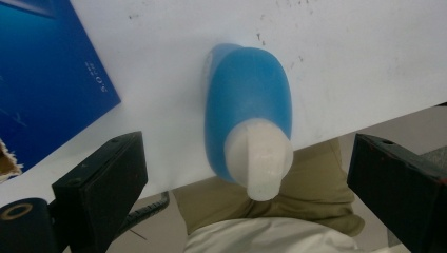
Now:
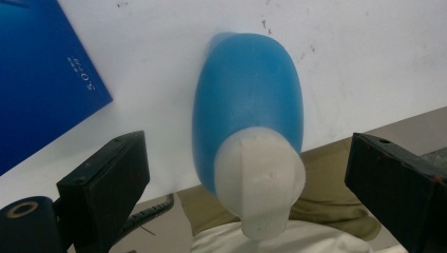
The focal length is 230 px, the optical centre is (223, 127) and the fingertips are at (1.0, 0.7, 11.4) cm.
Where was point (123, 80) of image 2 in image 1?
[132, 84]
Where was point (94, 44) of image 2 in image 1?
[106, 51]
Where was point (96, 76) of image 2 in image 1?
[107, 79]
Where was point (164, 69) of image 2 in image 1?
[170, 74]
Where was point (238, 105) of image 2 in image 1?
[242, 102]
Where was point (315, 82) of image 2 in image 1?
[303, 88]
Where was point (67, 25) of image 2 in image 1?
[83, 33]
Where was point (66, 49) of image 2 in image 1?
[83, 54]
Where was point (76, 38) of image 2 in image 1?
[90, 44]
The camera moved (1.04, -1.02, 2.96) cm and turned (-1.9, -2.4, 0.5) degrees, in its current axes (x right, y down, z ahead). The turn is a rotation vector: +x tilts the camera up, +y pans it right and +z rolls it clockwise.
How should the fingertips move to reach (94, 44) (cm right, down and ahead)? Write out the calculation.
Same point in image 1: (106, 51)
Lens distortion: small
Without the rotation = (106, 51) rotated by (1.9, 2.4, -0.5) degrees = (116, 45)
Parallax in x = 116 − 94 = 22 px
Pixels from centre = 116 − 223 = -107 px
Depth = (focal length × move right − pixels from centre × move ahead) ÷ parallax = (230 × 1.04 − (-107) × 2.96) ÷ 22 = (239.2 − (-316.72)) ÷ 22 = 555.92 ÷ 22 = 25.3 cm
Right of the camera ≈ -14.4 cm
Down from the camera ≈ -9.2 cm
Offset = (right, down, depth) − fingertips = (-14.4, -9.2, 25.3) − (1.0, 0.7, 11.4) = (-15.4, -9.9, 13.9) cm
Between the fingers? no
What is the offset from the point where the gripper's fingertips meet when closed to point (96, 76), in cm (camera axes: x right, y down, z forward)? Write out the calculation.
Same point in image 1: (107, 79)
Lens distortion: small
Without the rotation = (107, 79) rotated by (1.9, 2.4, -0.5) degrees = (118, 73)
Parallax in x = 118 − 96 = 22 px
Pixels from centre = 118 − 223 = -105 px
Depth = (focal length × move right − pixels from centre × move ahead) ÷ parallax = (230 × 1.04 − (-105) × 2.96) ÷ 22 = (239.2 − (-310.8)) ÷ 22 = 550 ÷ 22 = 25.0 cm
Right of the camera ≈ -14.0 cm
Down from the camera ≈ -5.6 cm
Offset = (right, down, depth) − fingertips = (-14.0, -5.6, 25.0) − (1.0, 0.7, 11.4) = (-15.0, -6.3, 13.6) cm
Between the fingers? no
